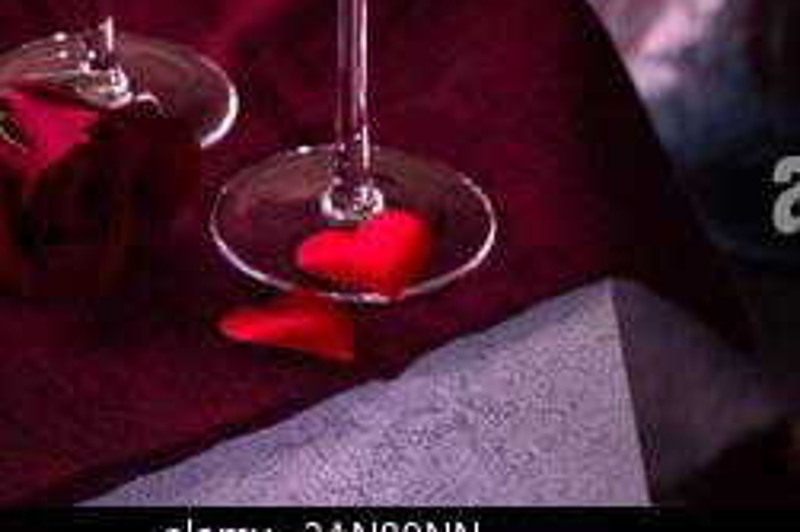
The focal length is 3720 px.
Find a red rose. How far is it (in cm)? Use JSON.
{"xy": [62, 186], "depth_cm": 83.5}
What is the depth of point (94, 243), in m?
0.841
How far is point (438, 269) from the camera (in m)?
0.880
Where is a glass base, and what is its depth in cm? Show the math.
Pixel: (298, 215)
Opposite edges: (211, 218), (495, 218)
Span in pixels = 495 - 211 = 284 px
Actual span: about 6.9 cm
Depth = focal length * actual span / span in pixels = 3720 * 6.9 / 284 = 90.4 cm
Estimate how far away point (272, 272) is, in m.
0.876
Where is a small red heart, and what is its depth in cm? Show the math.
Pixel: (294, 326)
Opposite edges: (221, 320), (352, 332)
Span in pixels = sqrt((352 - 221)^2 + (332 - 320)^2) = 132 px
Actual span: about 3.0 cm
Depth = focal length * actual span / span in pixels = 3720 * 3.0 / 132 = 84.5 cm
